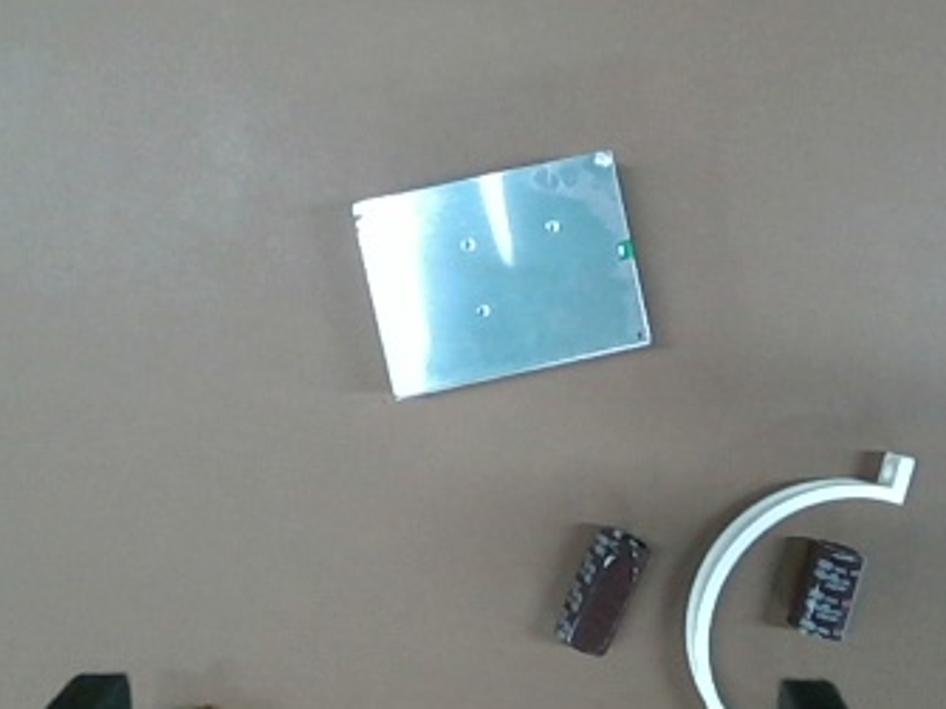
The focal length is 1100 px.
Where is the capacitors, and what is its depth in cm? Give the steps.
Position in the image: (600, 588)
Edge pixels: (576, 647), (627, 531)
Span in the image = sqrt((627 - 576)**2 + (647 - 531)**2) = 127 px
Physical span ~ 6.5 cm
Depth = focal length * physical span / span in the image = 1100 * 6.5 / 127 = 56.3 cm
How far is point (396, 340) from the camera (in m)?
0.537
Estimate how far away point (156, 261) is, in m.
0.568
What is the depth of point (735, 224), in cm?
58.3
